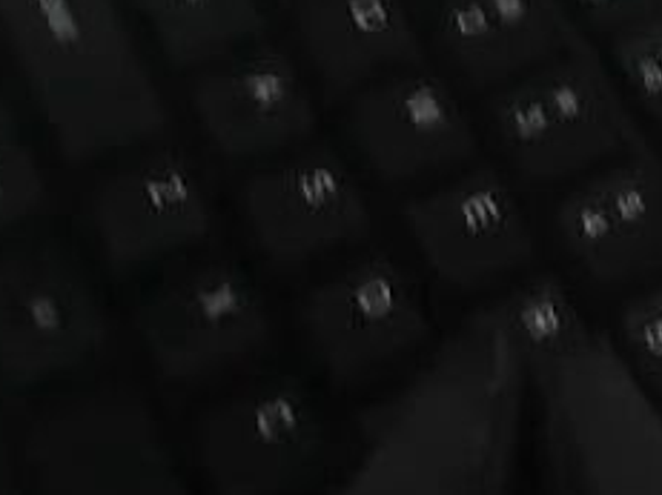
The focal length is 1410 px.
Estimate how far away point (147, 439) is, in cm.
18.6
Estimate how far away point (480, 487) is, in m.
0.087
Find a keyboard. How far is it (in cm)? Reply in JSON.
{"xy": [153, 175], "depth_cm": 20.1}
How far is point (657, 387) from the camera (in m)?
0.191
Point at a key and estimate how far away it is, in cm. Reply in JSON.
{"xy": [84, 75], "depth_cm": 20.7}
